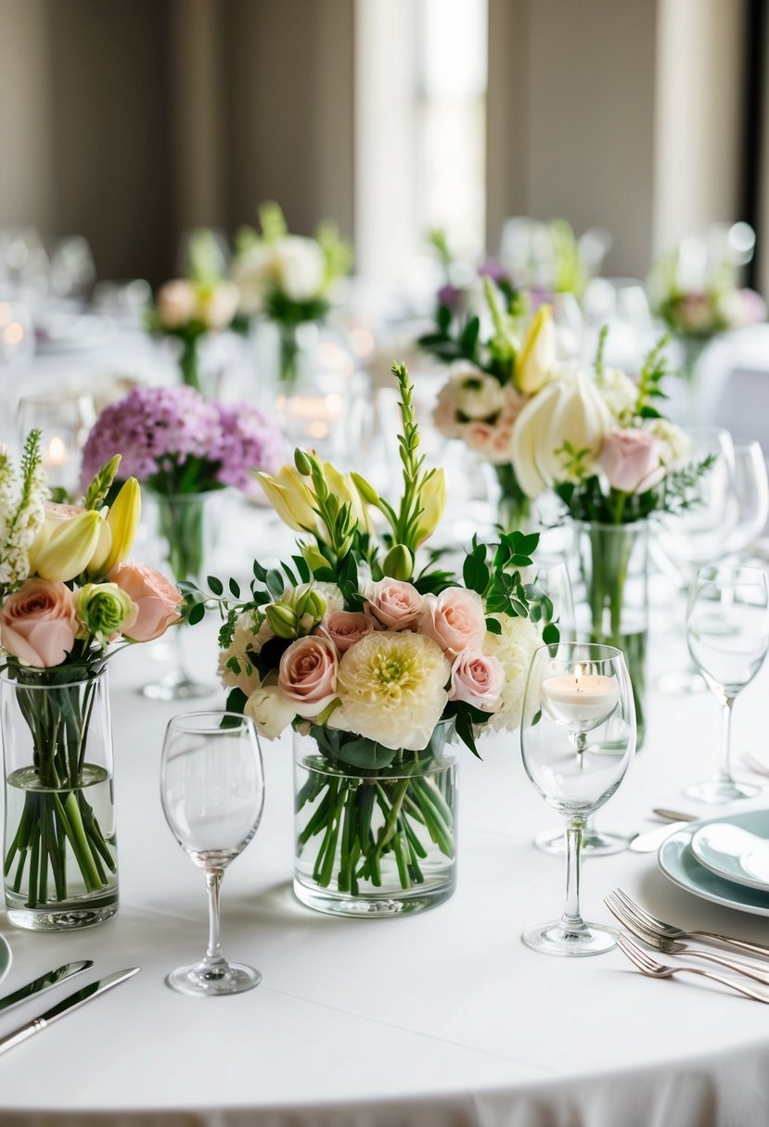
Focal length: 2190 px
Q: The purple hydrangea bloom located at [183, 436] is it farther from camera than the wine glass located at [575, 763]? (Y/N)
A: Y
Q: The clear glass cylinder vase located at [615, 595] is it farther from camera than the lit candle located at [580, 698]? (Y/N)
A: Y
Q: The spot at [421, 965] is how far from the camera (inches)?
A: 57.9 inches.
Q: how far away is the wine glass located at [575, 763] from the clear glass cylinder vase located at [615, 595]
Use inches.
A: Around 16.4 inches, point to point.
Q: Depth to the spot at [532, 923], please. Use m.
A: Roughly 1.536 metres from the viewpoint.
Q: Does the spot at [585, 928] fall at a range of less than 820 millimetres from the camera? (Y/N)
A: N
